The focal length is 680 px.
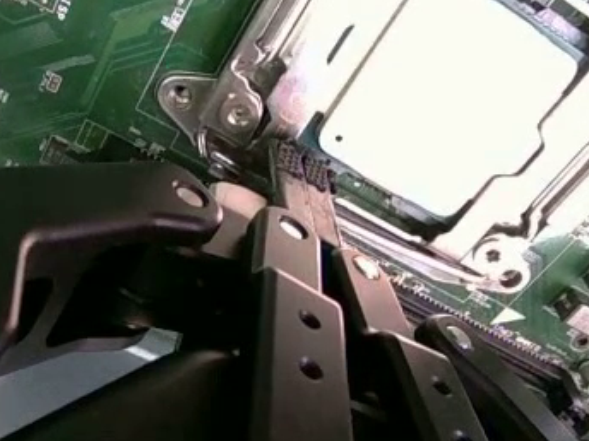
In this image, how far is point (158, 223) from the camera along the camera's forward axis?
0.348 ft

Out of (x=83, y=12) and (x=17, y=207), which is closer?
(x=17, y=207)

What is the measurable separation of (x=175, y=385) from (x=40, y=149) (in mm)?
91

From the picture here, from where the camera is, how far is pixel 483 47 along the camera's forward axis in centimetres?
13.9

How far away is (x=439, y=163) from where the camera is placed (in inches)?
5.95

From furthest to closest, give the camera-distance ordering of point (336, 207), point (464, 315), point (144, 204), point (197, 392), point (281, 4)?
point (464, 315) → point (336, 207) → point (281, 4) → point (144, 204) → point (197, 392)

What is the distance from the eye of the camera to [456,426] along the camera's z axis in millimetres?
93

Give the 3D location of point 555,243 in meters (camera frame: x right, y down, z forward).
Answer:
(0.063, 0.006, 0.172)

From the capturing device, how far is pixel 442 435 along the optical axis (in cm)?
8.9

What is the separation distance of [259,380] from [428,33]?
8.4 centimetres

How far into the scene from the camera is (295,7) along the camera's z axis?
0.441 feet

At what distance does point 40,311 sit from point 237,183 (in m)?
0.068

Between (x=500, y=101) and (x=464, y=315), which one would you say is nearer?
(x=500, y=101)

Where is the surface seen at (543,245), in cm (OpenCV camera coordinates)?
(6.1, 0.6, 17.2)

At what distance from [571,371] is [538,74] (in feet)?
0.300

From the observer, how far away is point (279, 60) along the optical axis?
140 millimetres

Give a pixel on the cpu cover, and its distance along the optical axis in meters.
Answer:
(281,31), 0.137 meters

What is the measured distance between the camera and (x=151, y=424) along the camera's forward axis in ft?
0.246
